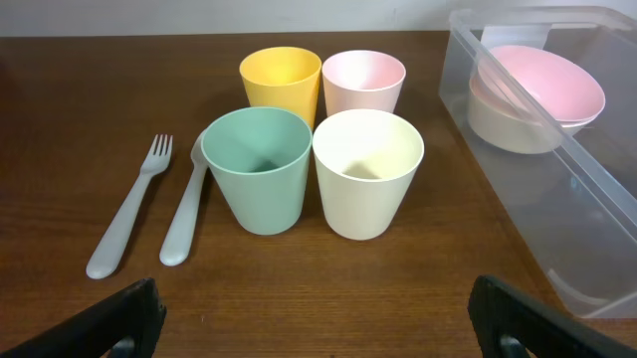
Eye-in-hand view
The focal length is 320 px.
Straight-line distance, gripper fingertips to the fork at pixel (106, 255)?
Around 228 mm to the fork at pixel (106, 255).
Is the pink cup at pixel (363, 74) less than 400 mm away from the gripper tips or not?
Yes.
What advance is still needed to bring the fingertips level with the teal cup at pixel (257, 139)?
Roughly 187 mm.
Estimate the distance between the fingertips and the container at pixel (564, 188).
200 mm, roughly.
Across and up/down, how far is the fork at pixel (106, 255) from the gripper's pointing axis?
The gripper should go 166 mm left and 91 mm down.
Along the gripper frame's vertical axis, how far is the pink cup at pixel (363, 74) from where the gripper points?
You'd move 24 mm up.
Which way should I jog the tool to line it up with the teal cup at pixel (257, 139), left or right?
Left, no doubt.
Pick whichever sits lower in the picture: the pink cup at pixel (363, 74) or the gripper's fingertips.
The gripper's fingertips are lower in the picture.
